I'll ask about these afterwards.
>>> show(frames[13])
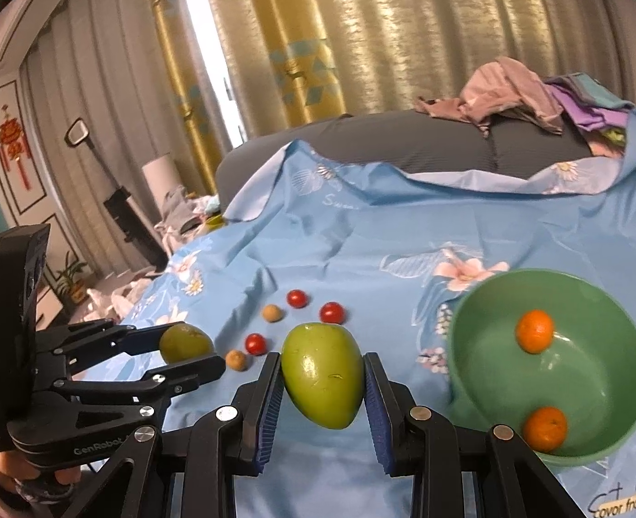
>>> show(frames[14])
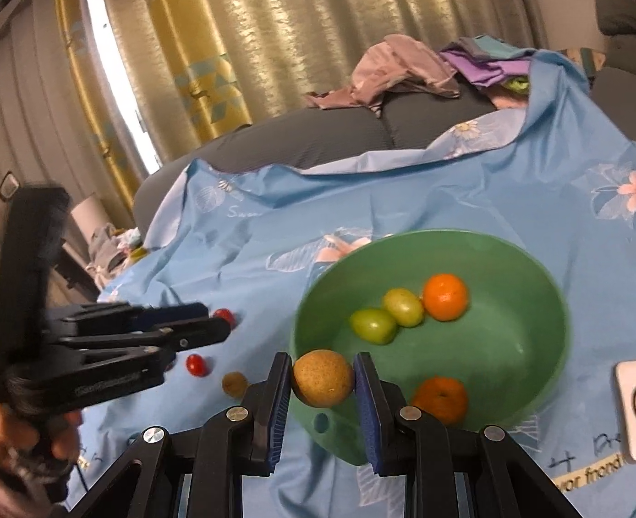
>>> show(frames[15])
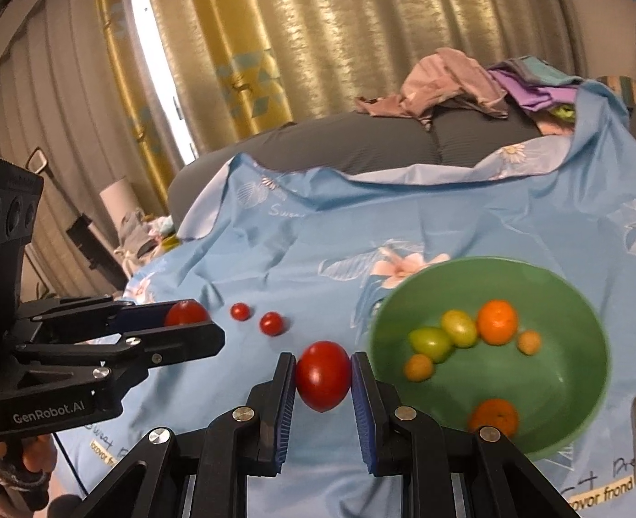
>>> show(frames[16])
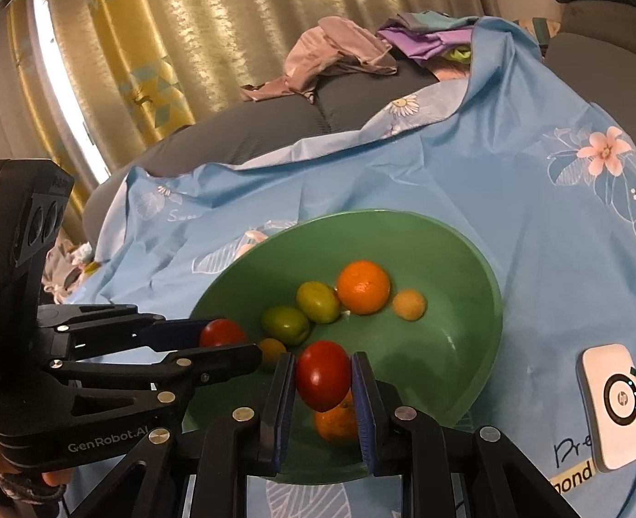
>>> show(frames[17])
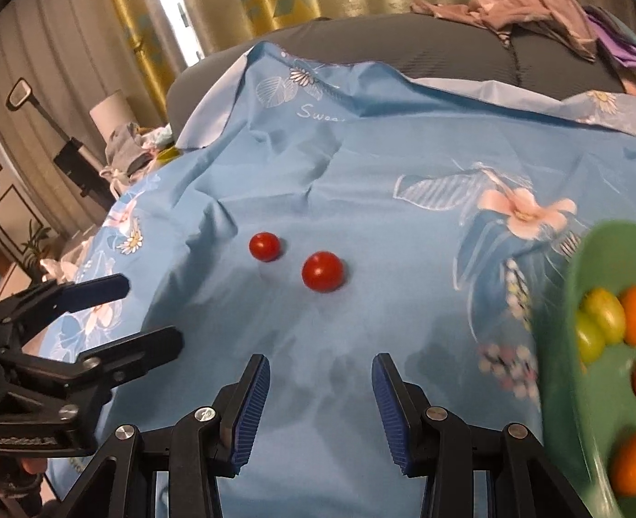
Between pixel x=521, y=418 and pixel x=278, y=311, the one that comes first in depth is pixel x=521, y=418.
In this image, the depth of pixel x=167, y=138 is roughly 61 centimetres.
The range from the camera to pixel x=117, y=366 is 9 centimetres.
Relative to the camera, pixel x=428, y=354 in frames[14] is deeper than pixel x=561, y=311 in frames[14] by 10 centimetres.
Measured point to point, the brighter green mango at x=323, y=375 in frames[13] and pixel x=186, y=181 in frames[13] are 146 centimetres apart.
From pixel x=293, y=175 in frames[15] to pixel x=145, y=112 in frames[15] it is 92 centimetres.
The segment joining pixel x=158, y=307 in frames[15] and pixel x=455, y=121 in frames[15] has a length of 67 centimetres.
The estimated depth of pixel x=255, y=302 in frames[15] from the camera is 42 centimetres.
